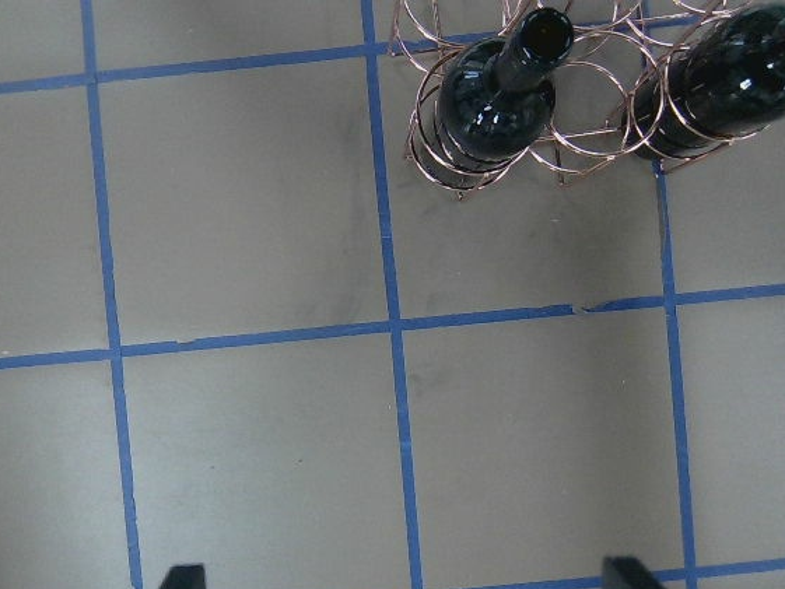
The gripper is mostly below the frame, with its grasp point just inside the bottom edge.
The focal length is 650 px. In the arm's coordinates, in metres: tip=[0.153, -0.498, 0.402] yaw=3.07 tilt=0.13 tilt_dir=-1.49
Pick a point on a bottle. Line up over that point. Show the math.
Bottle: at (496, 94)
Spot straight below the gripper: (377, 419)
Offset right in the picture ~ 0.069 m
Offset up in the picture ~ 0.202 m
Picture right, in the arm's axes = (cos(yaw), sin(yaw)) = (cos(3.07), sin(3.07)) = (-0.997, 0.072)
Picture up, in the arm's axes = (-sin(yaw), cos(yaw)) = (-0.072, -0.997)
Move = offset right * picture right + offset up * picture up = 0.069 * (-0.997, 0.072) + 0.202 * (-0.072, -0.997) = (-0.083, -0.196) m
New position = tip + move = (0.153, -0.498) + (-0.083, -0.196) = (0.070, -0.694) m
Distance to move = sqrt((-0.083)**2 + (-0.196)**2) = 0.213 m
Lined up before the move (within 0.02 m)? 0.213 >= 0.02, so no
